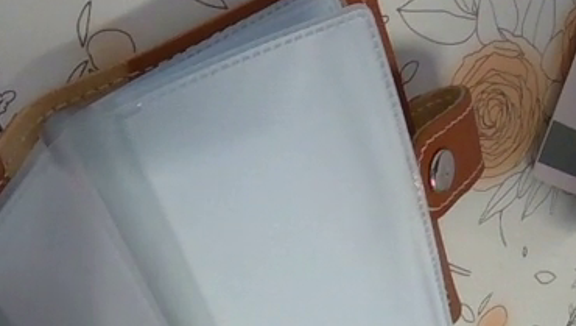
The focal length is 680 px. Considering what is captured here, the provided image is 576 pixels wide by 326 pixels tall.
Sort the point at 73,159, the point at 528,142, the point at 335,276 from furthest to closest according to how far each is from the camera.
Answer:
the point at 528,142, the point at 335,276, the point at 73,159

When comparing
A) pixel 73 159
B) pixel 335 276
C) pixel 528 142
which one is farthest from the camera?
pixel 528 142

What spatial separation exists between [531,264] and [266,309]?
0.342ft

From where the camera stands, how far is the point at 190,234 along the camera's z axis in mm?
129

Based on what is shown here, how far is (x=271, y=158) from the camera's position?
5.15 inches

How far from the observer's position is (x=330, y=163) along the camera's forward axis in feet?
0.444

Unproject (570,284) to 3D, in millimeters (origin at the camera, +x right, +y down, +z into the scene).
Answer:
(91, 39, 222)

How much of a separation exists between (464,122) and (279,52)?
0.175ft

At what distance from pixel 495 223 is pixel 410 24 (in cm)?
6.7

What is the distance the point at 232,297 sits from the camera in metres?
0.137

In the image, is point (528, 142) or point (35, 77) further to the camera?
point (528, 142)

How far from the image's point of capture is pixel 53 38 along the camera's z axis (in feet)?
0.404

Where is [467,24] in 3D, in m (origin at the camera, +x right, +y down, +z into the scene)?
(0.046, -0.035, 0.174)

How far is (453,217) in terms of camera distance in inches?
7.36

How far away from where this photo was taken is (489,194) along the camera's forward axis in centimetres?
19.3

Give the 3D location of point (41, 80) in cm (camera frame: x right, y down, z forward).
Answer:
(-4.6, -1.5, 12.4)

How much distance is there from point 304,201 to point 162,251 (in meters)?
0.030

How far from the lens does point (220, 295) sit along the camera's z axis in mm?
135

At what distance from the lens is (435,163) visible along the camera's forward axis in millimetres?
146

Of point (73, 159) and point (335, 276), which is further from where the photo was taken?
point (335, 276)

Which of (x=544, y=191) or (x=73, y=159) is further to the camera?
(x=544, y=191)

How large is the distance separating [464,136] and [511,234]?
0.192 feet

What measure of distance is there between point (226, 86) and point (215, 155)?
1.3 centimetres
